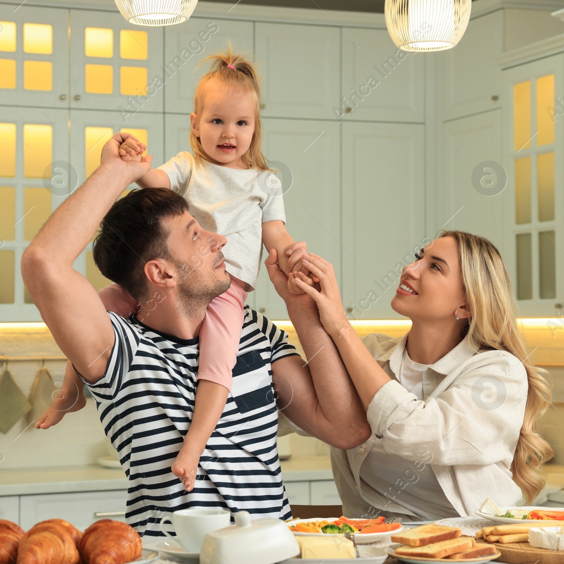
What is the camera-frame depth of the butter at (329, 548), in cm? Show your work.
Opposite edges: (299, 547), (354, 547)
Real span across the view ~ 8.4 cm
Apparent span = 354 - 299 = 55 px
Focal length ~ 870 px
Depth = focal length * real span / apparent span = 870 * 8.4 / 55 = 132.9 cm
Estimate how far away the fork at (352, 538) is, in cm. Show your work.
Opposite edges: (348, 531), (355, 557)
Real span across the view ~ 4.5 cm
Apparent span = sqrt((355 - 348)**2 + (557 - 531)**2) = 27 px
Depth = focal length * real span / apparent span = 870 * 4.5 / 27 = 145.0 cm
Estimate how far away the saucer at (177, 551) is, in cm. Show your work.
Opposite edges: (155, 544), (199, 555)
Real span across the view ~ 7.1 cm
Apparent span = sqrt((199 - 155)**2 + (555 - 544)**2) = 45 px
Depth = focal length * real span / apparent span = 870 * 7.1 / 45 = 137.3 cm
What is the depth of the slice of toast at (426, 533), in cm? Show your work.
Opposite edges: (394, 542), (458, 527)
Real span across the view ~ 10.7 cm
Apparent span = sqrt((458 - 394)**2 + (542 - 527)**2) = 66 px
Depth = focal length * real span / apparent span = 870 * 10.7 / 66 = 141.0 cm
